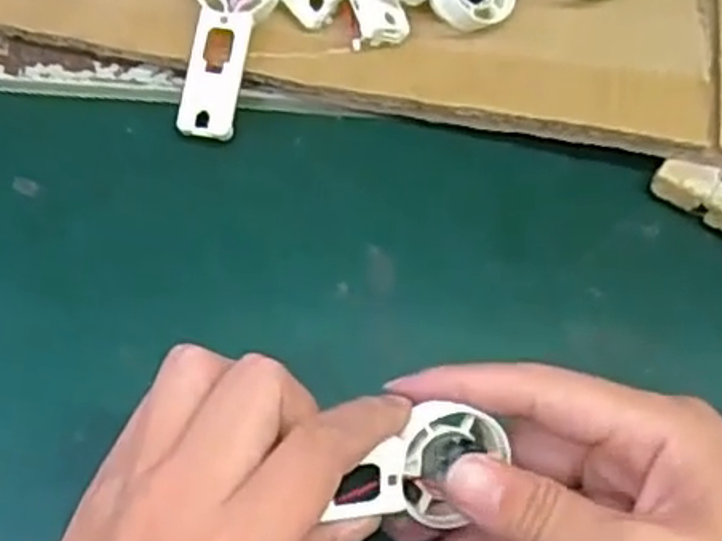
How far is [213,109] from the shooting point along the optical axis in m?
0.411

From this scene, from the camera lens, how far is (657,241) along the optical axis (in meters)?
0.428

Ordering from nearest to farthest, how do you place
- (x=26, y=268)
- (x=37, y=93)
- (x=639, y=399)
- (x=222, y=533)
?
(x=222, y=533)
(x=639, y=399)
(x=26, y=268)
(x=37, y=93)

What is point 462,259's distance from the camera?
1.341 ft

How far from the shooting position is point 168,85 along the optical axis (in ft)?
1.419

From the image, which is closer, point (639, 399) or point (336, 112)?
point (639, 399)

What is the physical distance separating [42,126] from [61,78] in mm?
30

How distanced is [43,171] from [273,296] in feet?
0.381

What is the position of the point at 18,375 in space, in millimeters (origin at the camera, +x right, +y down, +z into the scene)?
(-137, 42, 366)

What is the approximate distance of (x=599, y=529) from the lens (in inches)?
10.97

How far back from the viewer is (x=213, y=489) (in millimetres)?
263

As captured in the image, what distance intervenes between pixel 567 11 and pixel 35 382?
289 mm

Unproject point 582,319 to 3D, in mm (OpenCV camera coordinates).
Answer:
(89, 20, 402)

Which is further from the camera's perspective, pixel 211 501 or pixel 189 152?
pixel 189 152

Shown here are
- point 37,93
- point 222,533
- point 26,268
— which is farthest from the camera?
point 37,93

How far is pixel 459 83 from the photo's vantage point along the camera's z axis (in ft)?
1.418

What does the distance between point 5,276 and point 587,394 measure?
0.233 metres

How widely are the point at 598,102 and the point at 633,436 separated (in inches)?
7.06

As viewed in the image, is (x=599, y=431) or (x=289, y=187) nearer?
(x=599, y=431)

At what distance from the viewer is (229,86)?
0.413 metres

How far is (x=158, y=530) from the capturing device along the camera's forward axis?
258 mm

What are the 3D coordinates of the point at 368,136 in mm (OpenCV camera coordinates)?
(3, -59, 426)

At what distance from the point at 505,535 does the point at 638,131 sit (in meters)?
0.200
